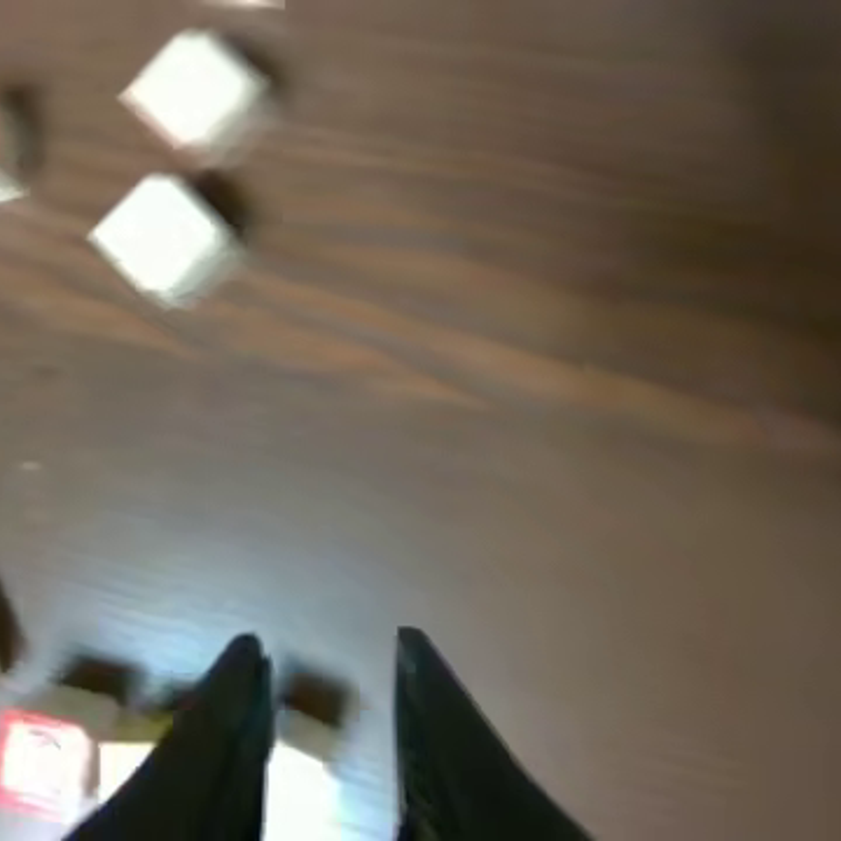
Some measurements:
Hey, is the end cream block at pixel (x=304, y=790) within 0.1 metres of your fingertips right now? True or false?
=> False.
